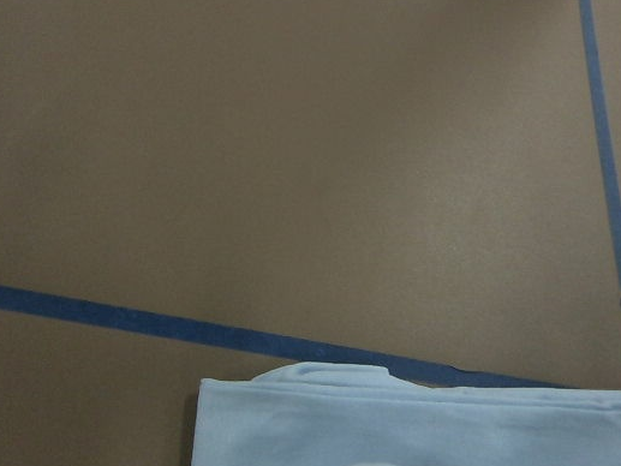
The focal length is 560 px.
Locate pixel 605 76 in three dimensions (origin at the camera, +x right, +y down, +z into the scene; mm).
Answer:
(203, -108, 374)

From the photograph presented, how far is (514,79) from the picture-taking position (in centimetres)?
35.9

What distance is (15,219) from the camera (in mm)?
267

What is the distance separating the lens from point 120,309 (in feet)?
0.841

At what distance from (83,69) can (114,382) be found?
17.2 cm

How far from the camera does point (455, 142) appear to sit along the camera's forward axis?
1.081ft

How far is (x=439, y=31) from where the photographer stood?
1.201 feet

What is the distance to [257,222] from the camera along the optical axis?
0.286 m

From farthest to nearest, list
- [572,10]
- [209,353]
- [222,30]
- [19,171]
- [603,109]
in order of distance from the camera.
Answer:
[572,10]
[603,109]
[222,30]
[19,171]
[209,353]

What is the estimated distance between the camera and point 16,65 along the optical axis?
30.3 centimetres

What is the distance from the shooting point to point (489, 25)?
14.82 inches

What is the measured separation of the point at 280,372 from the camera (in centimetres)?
25.4

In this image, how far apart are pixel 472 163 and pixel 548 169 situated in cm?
4.9

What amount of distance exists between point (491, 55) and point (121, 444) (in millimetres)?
313

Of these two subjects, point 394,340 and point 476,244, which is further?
point 476,244

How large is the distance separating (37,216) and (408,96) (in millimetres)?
215

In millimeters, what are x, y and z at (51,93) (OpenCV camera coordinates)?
(-138, -74, 300)

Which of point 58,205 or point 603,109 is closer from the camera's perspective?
point 58,205

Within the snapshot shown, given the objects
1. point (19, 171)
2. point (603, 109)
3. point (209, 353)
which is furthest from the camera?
point (603, 109)

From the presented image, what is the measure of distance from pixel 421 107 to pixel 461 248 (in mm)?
93

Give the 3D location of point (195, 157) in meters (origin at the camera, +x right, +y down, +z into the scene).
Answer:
(-0.061, -0.040, 0.296)

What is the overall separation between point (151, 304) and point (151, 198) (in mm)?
55
